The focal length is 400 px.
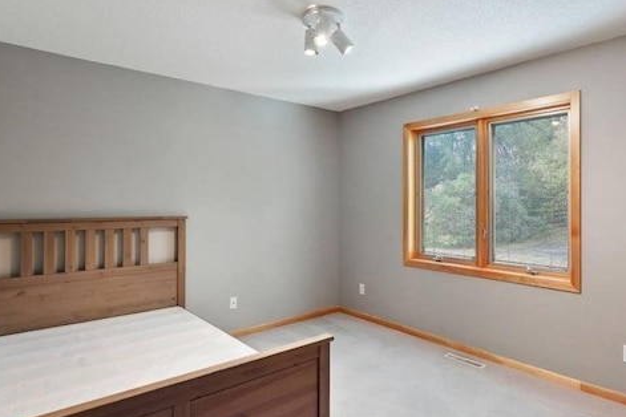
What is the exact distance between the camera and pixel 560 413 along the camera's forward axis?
95.6 inches

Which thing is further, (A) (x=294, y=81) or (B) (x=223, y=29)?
(A) (x=294, y=81)

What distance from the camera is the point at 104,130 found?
10.5ft

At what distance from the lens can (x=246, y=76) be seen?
11.3ft

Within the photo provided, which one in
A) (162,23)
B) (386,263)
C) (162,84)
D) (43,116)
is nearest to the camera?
(162,23)

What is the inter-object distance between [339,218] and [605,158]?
9.00ft

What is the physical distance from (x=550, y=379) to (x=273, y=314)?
2521 mm

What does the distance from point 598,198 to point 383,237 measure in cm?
202

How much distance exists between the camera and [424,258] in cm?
394

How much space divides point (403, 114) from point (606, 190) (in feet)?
6.29

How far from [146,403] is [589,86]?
3.17 meters

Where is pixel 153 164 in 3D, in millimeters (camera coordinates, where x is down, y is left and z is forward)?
(-377, 1339, 3425)

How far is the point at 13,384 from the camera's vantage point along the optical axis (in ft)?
6.43

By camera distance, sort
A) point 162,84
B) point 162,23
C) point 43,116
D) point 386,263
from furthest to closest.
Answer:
point 386,263, point 162,84, point 43,116, point 162,23

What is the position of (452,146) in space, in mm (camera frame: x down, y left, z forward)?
(-582, -1314, 3721)

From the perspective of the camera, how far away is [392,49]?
9.17 feet

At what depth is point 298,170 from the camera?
4394mm

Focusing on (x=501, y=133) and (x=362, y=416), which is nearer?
(x=362, y=416)

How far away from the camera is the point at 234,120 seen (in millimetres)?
3899

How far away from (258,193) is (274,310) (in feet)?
4.03

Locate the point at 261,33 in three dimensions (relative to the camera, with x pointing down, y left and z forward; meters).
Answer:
(-1.12, 0.33, 2.56)

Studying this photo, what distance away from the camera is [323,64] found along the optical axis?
311 centimetres
